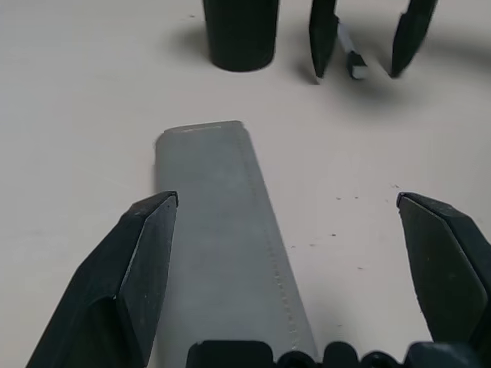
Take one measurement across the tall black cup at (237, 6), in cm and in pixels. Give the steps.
Physical size ≈ 5.9 cm
Endpoints: (204, 6), (277, 6)
Size in the image = 277 - 204 = 73 px
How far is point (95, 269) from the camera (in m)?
0.082
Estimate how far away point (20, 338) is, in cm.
16.6
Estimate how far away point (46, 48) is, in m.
0.376
